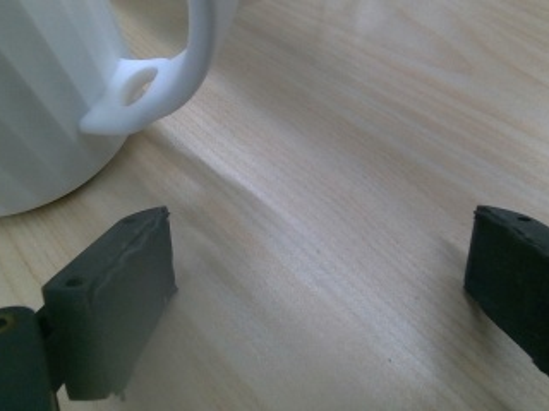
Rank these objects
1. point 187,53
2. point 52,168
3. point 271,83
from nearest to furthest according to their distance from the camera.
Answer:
point 187,53 < point 52,168 < point 271,83

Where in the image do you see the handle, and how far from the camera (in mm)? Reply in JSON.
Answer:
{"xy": [172, 77], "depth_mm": 84}

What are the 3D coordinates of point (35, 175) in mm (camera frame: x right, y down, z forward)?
(-63, -8, 100)

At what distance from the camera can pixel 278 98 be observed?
133 mm

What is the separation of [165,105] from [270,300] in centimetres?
5.5

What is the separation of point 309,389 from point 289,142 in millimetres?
74

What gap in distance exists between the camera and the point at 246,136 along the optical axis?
0.412 feet

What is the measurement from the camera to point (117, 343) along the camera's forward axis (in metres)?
0.067

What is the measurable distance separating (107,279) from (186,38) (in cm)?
12.0

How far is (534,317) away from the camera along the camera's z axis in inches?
2.65

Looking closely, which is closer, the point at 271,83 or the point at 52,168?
the point at 52,168

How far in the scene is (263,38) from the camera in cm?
15.0

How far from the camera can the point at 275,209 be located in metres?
0.111

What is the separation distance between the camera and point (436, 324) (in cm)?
9.3

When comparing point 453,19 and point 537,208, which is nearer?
point 537,208

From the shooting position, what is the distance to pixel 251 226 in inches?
4.30

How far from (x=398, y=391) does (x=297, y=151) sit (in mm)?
74

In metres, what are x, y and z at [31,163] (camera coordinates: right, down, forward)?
(-0.062, -0.011, 0.096)
